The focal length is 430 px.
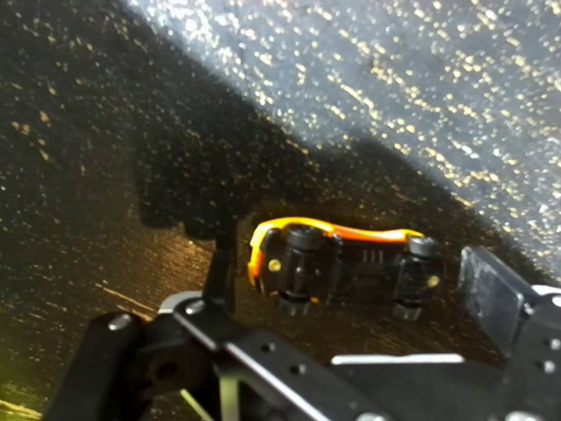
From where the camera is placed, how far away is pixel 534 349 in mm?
91

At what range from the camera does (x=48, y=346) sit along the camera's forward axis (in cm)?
17.1

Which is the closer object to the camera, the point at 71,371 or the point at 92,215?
the point at 71,371

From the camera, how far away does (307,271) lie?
148 millimetres

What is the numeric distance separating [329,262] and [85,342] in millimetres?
81

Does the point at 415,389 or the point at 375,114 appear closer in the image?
the point at 415,389

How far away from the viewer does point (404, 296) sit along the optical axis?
160mm

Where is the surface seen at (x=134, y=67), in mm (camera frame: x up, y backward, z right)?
(44, -133, -46)

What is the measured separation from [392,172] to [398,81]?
0.032 metres

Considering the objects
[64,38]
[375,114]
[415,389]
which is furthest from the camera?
[375,114]

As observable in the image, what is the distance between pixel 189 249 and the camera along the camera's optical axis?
161 mm

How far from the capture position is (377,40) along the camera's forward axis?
0.138 meters

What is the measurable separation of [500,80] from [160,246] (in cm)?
13.3

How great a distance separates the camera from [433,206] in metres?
0.165

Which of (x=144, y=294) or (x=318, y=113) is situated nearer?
(x=318, y=113)

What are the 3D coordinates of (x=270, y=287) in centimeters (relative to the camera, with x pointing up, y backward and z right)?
(-2.7, -15.2, -0.4)

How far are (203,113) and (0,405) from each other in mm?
154

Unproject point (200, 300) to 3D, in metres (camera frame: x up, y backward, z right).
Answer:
(-0.025, -0.118, -0.022)

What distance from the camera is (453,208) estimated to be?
16.7 cm

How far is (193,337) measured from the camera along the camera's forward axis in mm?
106

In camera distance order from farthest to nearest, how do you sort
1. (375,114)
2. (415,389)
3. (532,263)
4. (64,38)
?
(532,263)
(375,114)
(64,38)
(415,389)

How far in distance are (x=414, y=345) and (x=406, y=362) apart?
4.16 inches

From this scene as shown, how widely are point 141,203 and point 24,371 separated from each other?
9.2 centimetres
